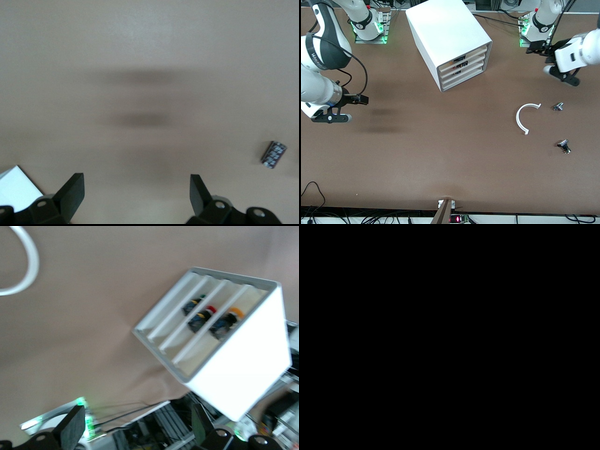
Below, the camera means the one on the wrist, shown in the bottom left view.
Query: At what distance from the camera does the top drawer at (243, 295) appear, in cm? No need to be exact. Tell me briefly.
Result: Roughly 42 centimeters from the viewpoint.
Query: Grasp planning: width of the top drawer at (243, 295), in cm? No need to be exact. Tell me briefly.
Result: Looks like 28 centimeters.
Query: The top drawer at (243, 295) — real length, in cm? No need to be exact. Tell me briefly.
Result: Best guess, 44 centimeters.
